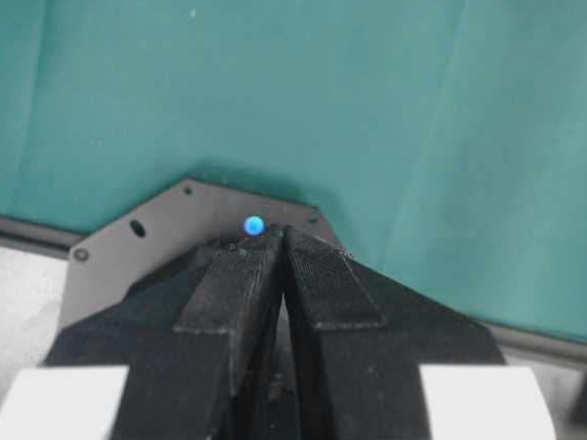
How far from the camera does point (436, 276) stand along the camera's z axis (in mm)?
434

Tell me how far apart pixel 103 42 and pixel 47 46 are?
33 mm

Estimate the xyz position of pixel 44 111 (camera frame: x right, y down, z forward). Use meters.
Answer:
(-0.147, -0.065, 0.385)

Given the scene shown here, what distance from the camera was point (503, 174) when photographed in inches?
16.39

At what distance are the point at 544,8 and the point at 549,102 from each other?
0.183 feet

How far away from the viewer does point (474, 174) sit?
1.362 ft

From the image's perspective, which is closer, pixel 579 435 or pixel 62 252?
pixel 62 252

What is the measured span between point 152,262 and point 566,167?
26.6 cm

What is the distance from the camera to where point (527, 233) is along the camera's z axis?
0.429 metres

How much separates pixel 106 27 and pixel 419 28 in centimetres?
18.1

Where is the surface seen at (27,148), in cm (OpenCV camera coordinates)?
(-16.0, -4.3, 39.1)

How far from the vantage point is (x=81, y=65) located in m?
0.379

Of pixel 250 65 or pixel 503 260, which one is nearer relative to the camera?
pixel 250 65

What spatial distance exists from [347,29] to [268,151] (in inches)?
3.37

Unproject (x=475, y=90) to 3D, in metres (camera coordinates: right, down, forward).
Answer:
(0.110, -0.078, 0.400)

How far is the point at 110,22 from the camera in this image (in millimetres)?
374

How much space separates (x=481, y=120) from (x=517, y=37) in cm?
5.2

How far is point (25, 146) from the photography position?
0.390m

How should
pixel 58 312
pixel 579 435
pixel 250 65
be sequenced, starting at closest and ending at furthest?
pixel 250 65
pixel 58 312
pixel 579 435

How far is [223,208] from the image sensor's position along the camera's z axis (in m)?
0.397

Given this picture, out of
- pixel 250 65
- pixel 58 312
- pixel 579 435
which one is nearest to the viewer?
pixel 250 65

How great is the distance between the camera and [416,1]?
38.2cm
